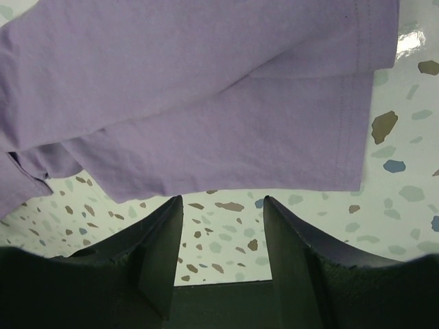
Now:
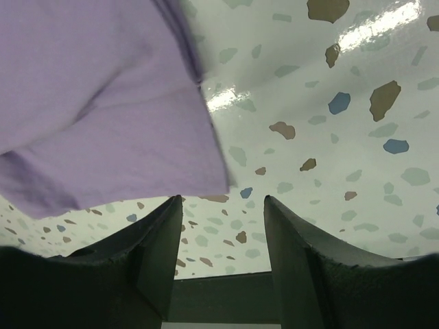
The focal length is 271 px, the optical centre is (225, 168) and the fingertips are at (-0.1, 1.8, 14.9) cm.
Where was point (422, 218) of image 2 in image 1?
[418, 232]
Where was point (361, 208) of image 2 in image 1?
[363, 220]
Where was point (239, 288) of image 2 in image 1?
[247, 295]
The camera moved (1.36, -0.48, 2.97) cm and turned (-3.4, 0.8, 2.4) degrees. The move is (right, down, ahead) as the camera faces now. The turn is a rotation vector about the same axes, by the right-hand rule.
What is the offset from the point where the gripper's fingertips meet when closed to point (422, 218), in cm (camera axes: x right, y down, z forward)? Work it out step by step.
Match in image 1: (418, 232)
Lens distortion: small
With the camera's turn undone = (418, 232) rotated by (3.4, -0.8, -2.4) degrees = (412, 207)
Disparity in y = 207 - 218 = -11 px
Pixels from centre = 207 - 168 = 39 px
Depth = (focal length × move down - pixels from centre × move ahead) / disparity = (271 × (-0.48) - 39 × 2.97) / (-11) = (-130.08 - 115.83) / (-11) = -245.91 / (-11) = 22.4 cm
Right of the camera ≈ 16.6 cm
Down from the camera ≈ 4.2 cm
Offset = (right, down, depth) - fingertips = (16.6, 4.2, 22.4) - (-0.1, 1.8, 14.9) = (16.7, 2.4, 7.5) cm
Between the fingers? no
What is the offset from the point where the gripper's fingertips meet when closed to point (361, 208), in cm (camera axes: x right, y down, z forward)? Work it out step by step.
Match in image 1: (363, 220)
Lens distortion: small
With the camera's turn undone = (363, 220) rotated by (3.4, -0.8, -2.4) degrees = (359, 198)
Disparity in y = 198 - 208 = -10 px
Pixels from centre = 198 - 168 = 30 px
Depth = (focal length × move down - pixels from centre × move ahead) / disparity = (271 × (-0.48) - 30 × 2.97) / (-10) = (-130.08 - 89.1) / (-10) = -219.18 / (-10) = 21.9 cm
Right of the camera = (x - centre x) × depth / focal length = (361 - 225) × 21.9 / 271 = 11.0 cm
Down from the camera = (y - centre y) × depth / focal length = (208 - 168) × 21.9 / 271 = 3.2 cm
Offset = (right, down, depth) - fingertips = (11.0, 3.2, 21.9) - (-0.1, 1.8, 14.9) = (11.1, 1.4, 7.0) cm
Between the fingers? no
